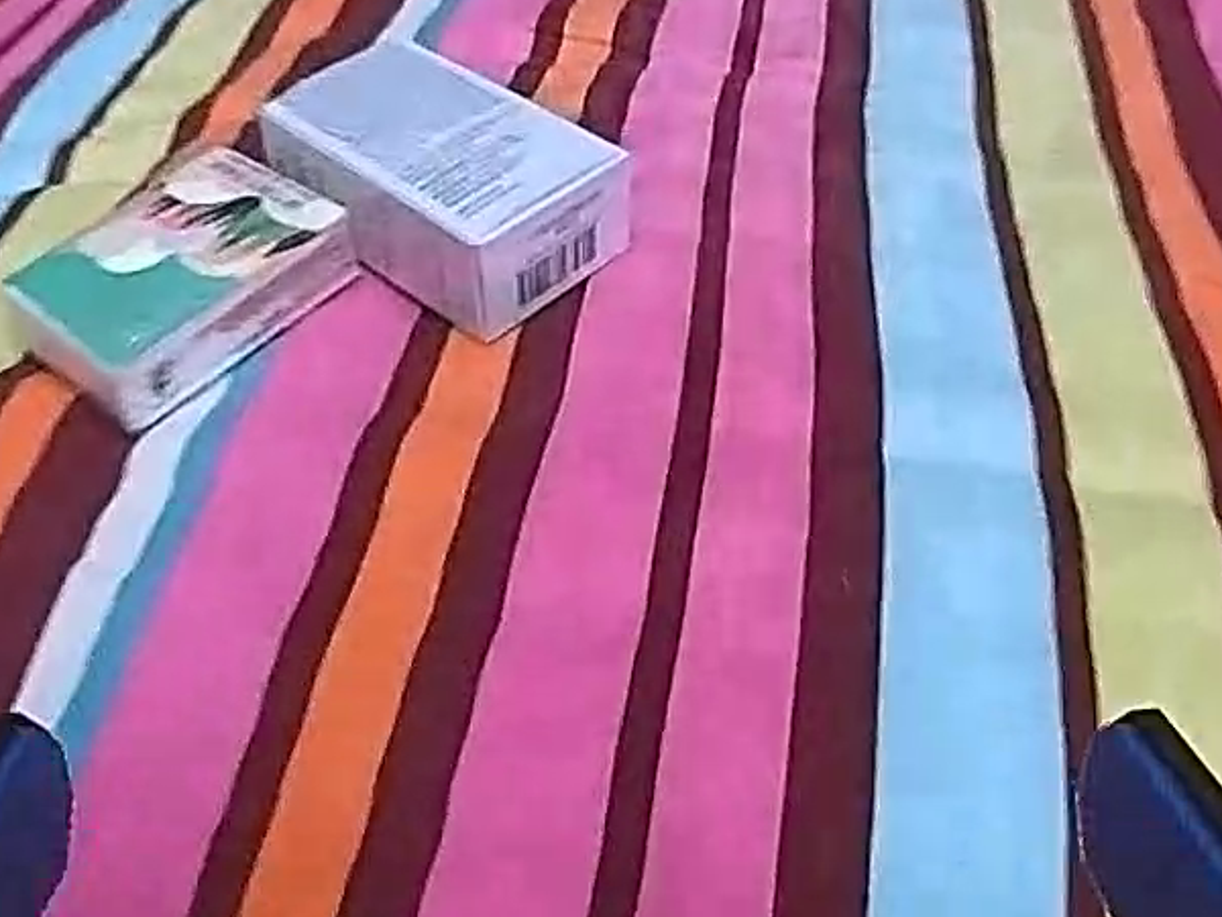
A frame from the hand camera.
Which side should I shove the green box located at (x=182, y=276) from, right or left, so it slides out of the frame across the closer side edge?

right

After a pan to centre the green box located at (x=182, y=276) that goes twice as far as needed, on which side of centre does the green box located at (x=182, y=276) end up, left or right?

right

